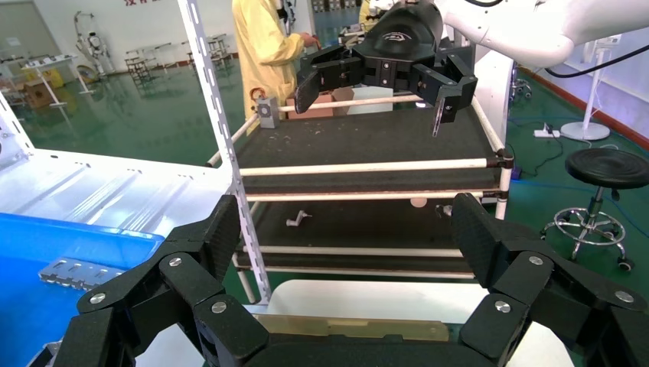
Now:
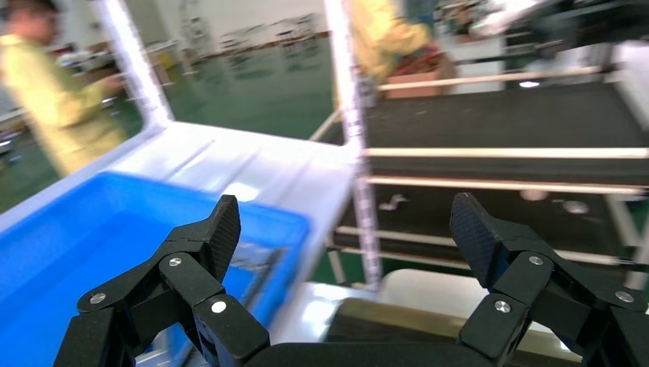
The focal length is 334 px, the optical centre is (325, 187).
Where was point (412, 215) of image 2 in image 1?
[314, 229]
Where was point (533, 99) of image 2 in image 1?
[410, 119]
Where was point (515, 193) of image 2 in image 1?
[405, 202]
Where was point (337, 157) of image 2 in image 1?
[212, 178]
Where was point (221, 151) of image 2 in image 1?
[92, 178]
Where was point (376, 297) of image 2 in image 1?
[266, 309]
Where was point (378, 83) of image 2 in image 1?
[279, 105]
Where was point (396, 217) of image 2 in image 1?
[299, 232]
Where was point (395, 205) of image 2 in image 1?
[299, 221]
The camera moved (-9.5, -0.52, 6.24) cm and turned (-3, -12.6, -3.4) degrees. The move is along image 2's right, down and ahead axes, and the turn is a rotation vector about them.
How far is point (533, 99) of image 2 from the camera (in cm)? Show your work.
In image 1: (410, 119)
Lens distortion: small
Corrected for the turn = (410, 119) rotated by (3, 12.6, 3.4) degrees = (501, 102)
Shift in x = 501 - 533 = -32 px
Pixels from centre = 501 - 325 = 176 px
Depth = (focal length * move right - pixels from centre * move ahead) / shift = (334 * (-9.5) - 176 * 6.24) / (-32) = (-3173 - 1098.24) / (-32) = -4271.24 / (-32) = 133.5 cm
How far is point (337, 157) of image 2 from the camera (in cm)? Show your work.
In image 1: (212, 178)
Lens distortion: small
Corrected for the turn = (212, 178) rotated by (3, 12.6, 3.4) degrees = (290, 157)
Shift in x = 290 - 337 = -47 px
Pixels from centre = 290 - 325 = -35 px
Depth = (focal length * move right - pixels from centre * move ahead) / shift = (334 * (-9.5) - (-35) * 6.24) / (-47) = (-3173 - (-218.4)) / (-47) = -2954.6 / (-47) = 62.9 cm
